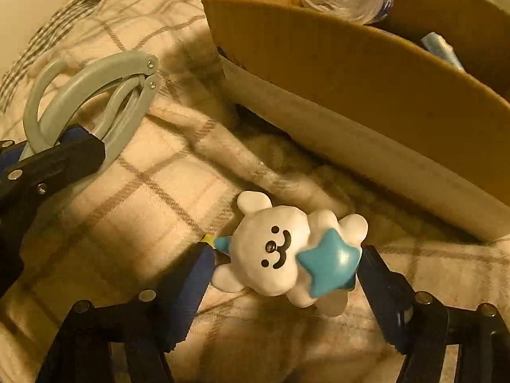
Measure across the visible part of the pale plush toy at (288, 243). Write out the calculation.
True size: about 4.1 cm
Opposite edges: (277, 295), (297, 208)
Size in pixels = sqrt((297 - 277)^2 + (295 - 208)^2) = 89 px
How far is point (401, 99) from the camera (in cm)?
8.6
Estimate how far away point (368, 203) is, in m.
0.149
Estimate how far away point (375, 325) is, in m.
0.110
